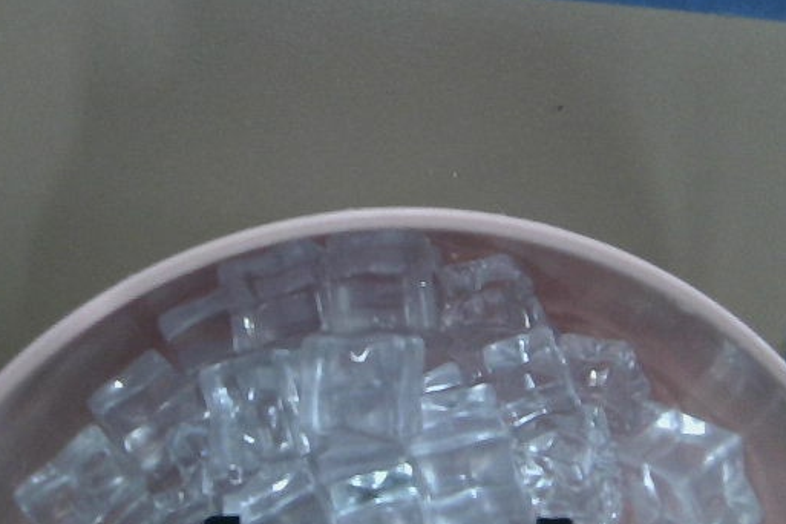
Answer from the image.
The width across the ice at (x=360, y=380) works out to 0.029 metres.
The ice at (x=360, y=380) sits 0.163 metres from the camera.
